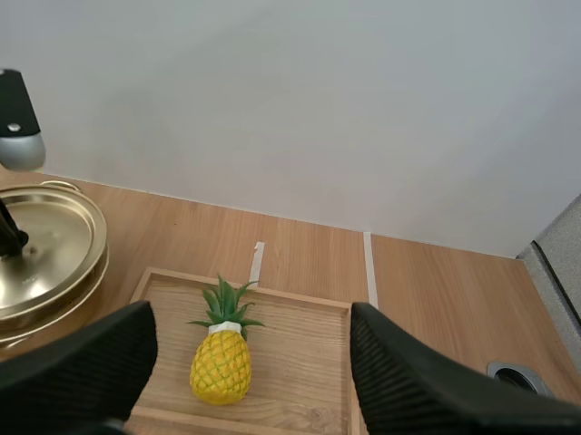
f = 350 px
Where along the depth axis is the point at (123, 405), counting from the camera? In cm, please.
Roughly 9.4 cm from the viewpoint.
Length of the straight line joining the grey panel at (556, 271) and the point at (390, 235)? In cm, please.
Roughly 24.1 cm.
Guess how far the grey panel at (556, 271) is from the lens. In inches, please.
The grey panel at (556, 271) sits about 20.1 in away.
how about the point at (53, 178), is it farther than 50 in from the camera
nope
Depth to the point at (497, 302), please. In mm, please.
It's roughly 505 mm from the lens.
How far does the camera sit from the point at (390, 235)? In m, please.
It's about 0.561 m away.
